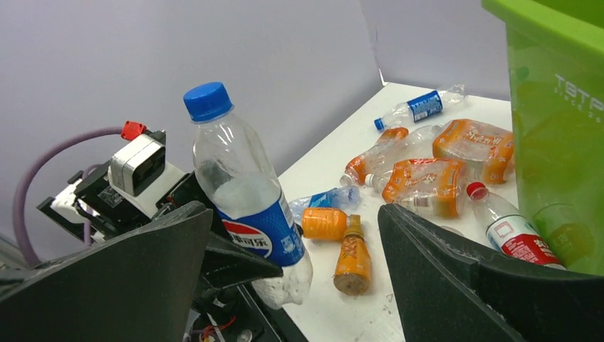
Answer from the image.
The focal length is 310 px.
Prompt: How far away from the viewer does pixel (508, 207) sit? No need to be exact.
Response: 48 centimeters

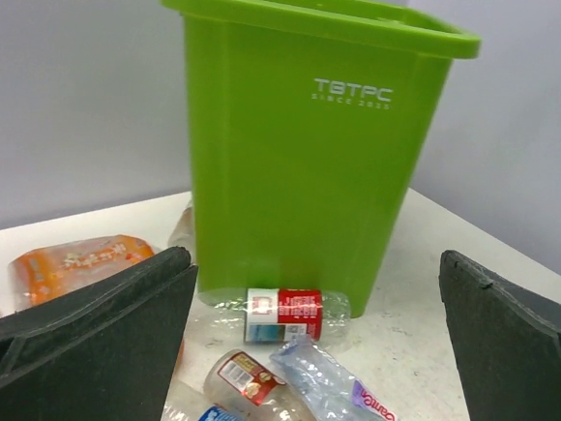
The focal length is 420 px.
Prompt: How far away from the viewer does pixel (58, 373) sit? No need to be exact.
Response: 8 centimeters

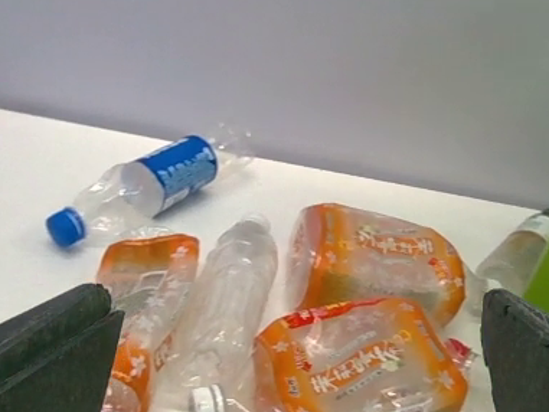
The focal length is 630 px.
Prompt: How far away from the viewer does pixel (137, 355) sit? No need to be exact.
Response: 41 centimeters

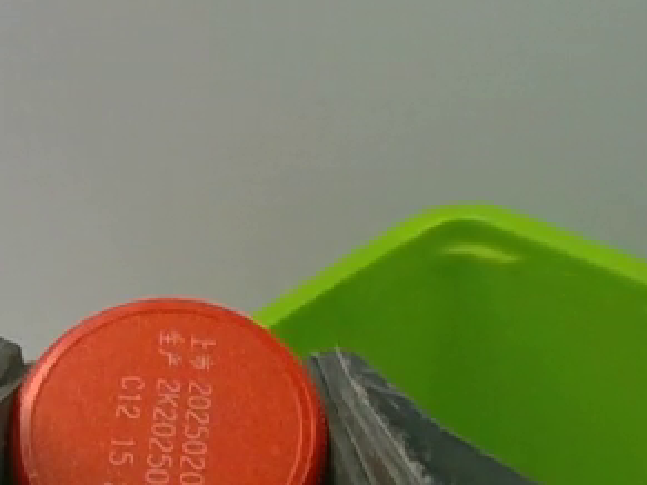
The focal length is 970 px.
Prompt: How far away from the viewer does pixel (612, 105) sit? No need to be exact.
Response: 67 centimeters

